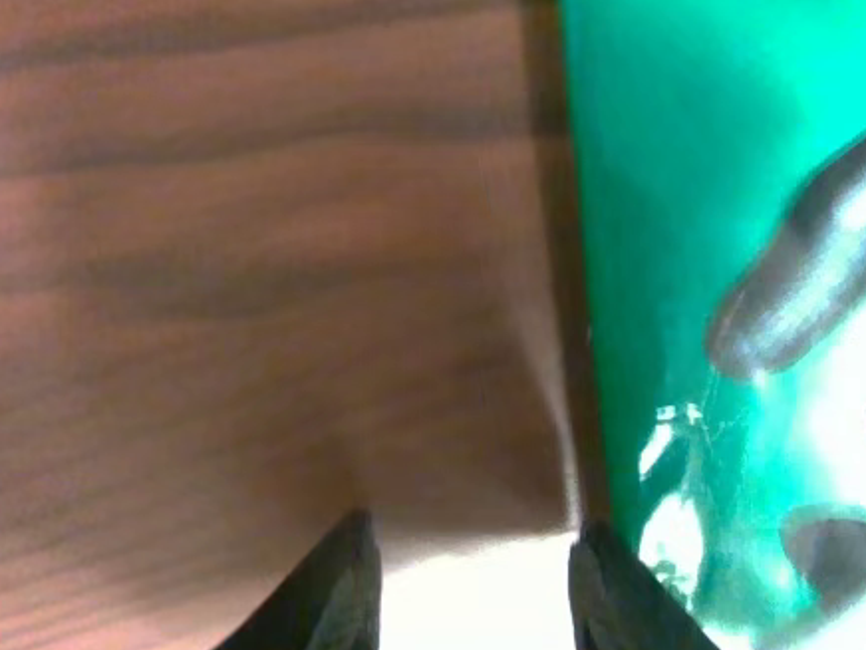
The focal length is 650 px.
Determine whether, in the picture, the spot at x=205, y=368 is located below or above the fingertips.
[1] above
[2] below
1
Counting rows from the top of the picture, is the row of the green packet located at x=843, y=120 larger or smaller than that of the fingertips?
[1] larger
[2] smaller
2
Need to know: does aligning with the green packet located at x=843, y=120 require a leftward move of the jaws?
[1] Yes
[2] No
2
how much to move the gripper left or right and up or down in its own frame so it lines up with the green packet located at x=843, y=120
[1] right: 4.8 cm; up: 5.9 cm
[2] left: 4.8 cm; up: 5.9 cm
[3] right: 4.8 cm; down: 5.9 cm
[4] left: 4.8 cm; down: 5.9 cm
1
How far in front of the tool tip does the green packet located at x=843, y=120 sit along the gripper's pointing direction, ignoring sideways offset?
1.7 cm.
